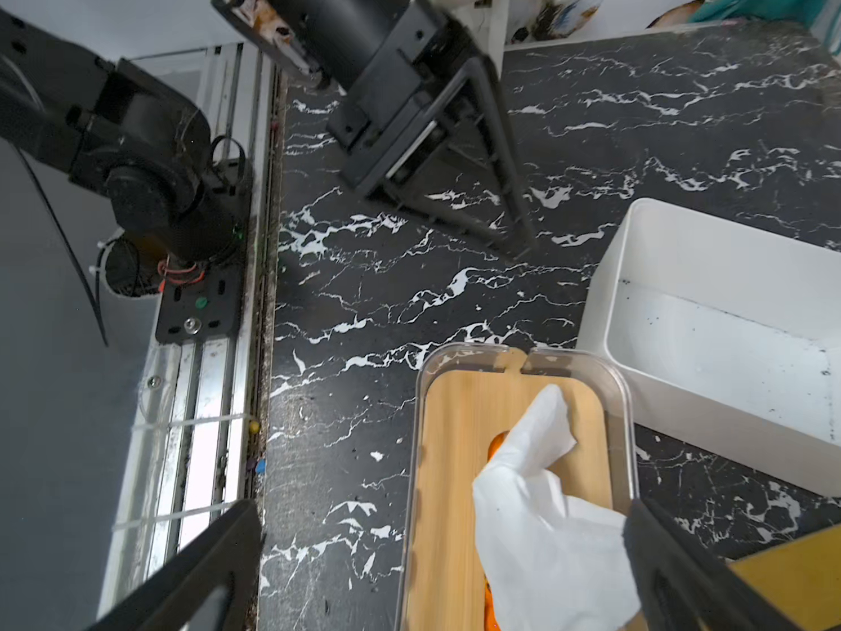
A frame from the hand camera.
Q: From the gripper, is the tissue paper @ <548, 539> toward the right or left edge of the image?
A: Right.
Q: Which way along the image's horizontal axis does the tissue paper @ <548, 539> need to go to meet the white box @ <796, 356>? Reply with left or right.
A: Right.
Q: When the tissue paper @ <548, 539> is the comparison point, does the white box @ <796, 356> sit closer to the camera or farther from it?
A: Farther.
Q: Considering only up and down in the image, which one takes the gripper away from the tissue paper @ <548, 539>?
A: Up.
